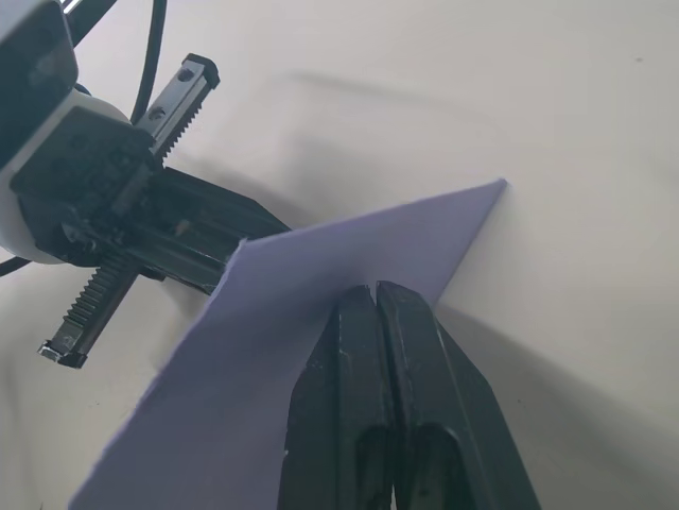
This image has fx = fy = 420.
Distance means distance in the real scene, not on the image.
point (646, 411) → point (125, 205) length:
13.9 centimeters
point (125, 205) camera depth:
12.1 centimeters
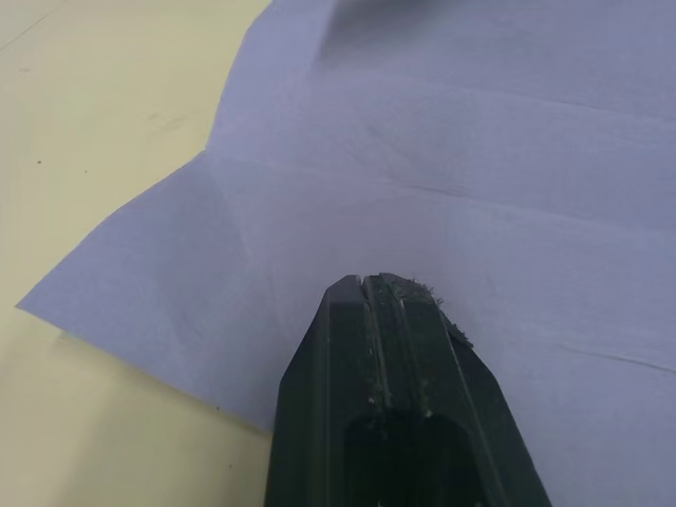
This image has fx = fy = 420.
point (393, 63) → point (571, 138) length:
6.0 centimeters
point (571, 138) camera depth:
11.8 centimeters
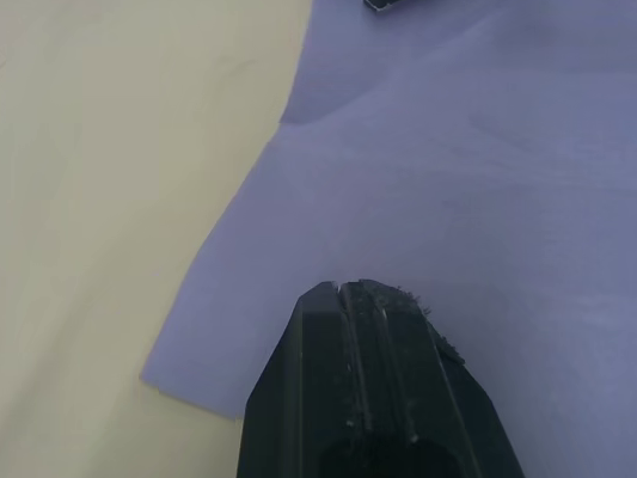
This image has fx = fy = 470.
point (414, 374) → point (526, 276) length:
4.8 centimeters
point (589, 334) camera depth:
8.6 centimeters
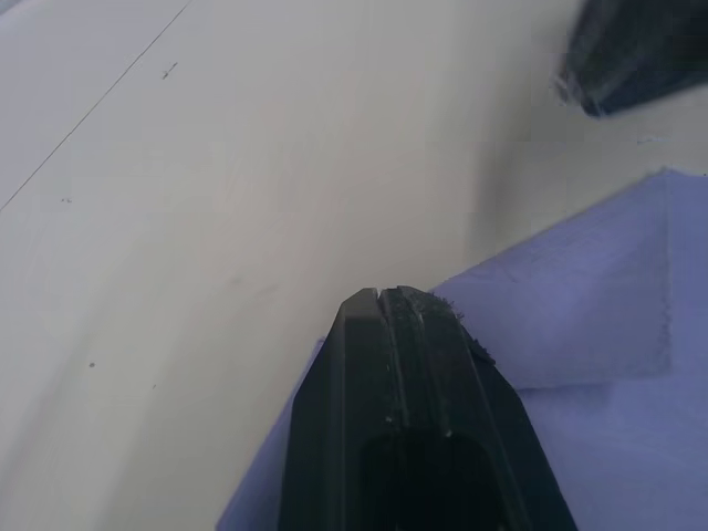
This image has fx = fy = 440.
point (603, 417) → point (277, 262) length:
8.4 centimeters
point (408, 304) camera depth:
7.7 centimeters
